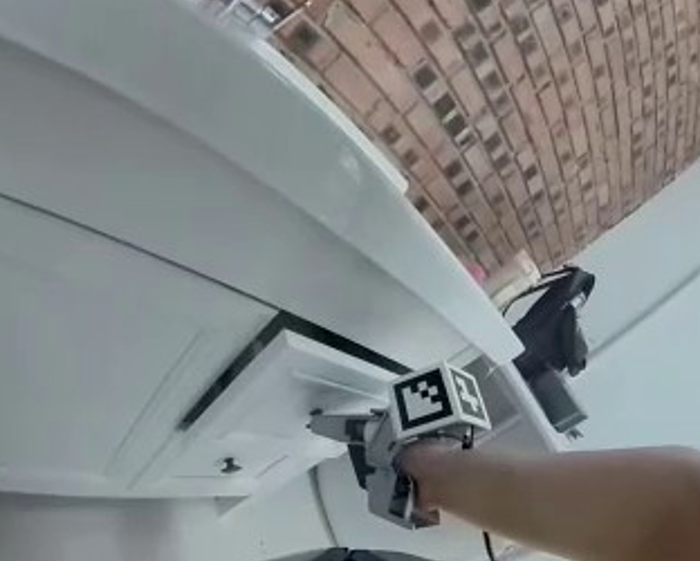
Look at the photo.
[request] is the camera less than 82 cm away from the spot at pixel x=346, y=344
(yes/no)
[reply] yes
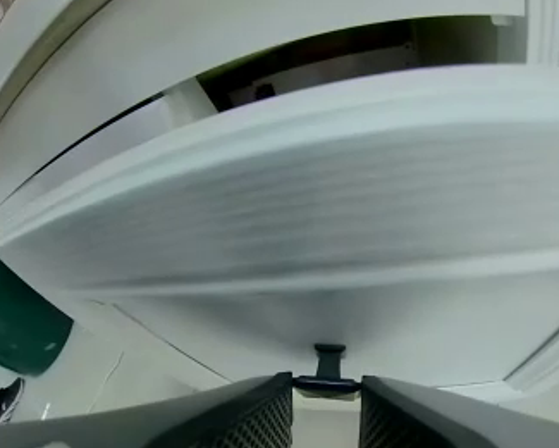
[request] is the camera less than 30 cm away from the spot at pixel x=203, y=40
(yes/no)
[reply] yes
